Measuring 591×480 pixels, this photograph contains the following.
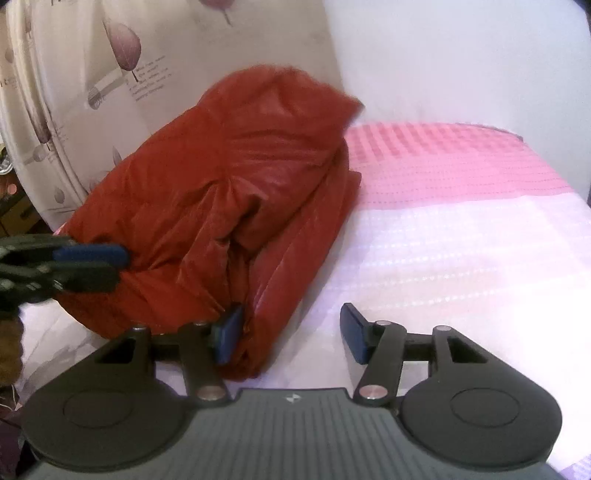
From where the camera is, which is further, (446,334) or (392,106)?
(392,106)

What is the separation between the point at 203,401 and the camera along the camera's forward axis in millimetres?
54

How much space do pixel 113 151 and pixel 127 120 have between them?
0.14 m

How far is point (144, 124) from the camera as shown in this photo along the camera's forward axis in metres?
0.60

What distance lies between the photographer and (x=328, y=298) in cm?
19.6

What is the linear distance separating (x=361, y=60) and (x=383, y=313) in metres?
0.46

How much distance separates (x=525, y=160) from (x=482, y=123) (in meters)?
0.22

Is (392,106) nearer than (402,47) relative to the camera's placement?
No

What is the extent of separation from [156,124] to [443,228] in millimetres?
665

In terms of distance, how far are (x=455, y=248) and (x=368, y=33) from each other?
1.387 feet

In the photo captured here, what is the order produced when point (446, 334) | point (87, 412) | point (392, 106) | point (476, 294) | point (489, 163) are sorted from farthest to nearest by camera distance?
point (392, 106)
point (489, 163)
point (476, 294)
point (446, 334)
point (87, 412)

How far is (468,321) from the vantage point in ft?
0.48

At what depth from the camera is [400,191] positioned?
0.940ft

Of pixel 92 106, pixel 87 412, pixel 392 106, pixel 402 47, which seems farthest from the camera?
pixel 92 106

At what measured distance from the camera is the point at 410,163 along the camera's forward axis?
338 mm

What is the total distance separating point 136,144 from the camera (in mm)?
679

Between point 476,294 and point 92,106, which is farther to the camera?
point 92,106

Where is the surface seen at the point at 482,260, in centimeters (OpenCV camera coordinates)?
(14.6, 1.1, 17.9)

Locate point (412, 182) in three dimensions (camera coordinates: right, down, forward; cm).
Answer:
(13.6, -7.3, 29.6)

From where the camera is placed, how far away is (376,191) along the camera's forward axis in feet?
0.98

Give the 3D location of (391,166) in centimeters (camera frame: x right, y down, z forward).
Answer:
(12.9, -10.4, 34.1)

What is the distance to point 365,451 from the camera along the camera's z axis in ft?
0.13

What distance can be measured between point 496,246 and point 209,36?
0.58 meters
